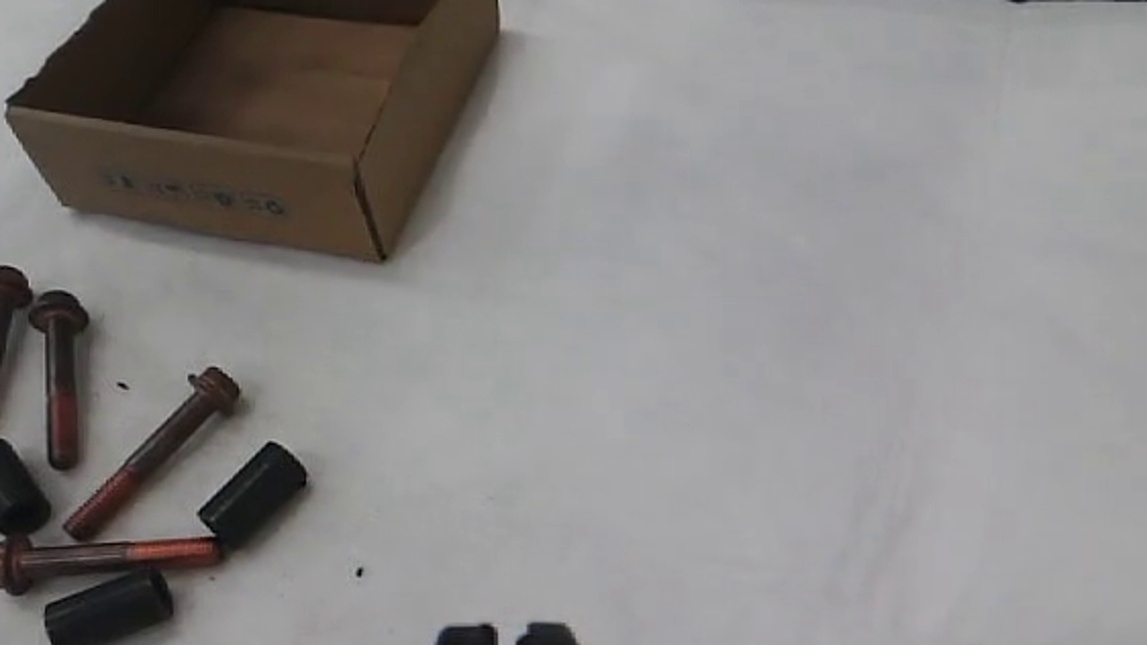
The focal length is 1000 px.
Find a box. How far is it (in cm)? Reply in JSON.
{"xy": [260, 109], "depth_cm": 44.2}
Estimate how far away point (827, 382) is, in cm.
33.3
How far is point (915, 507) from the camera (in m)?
0.306
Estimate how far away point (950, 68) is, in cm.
40.7
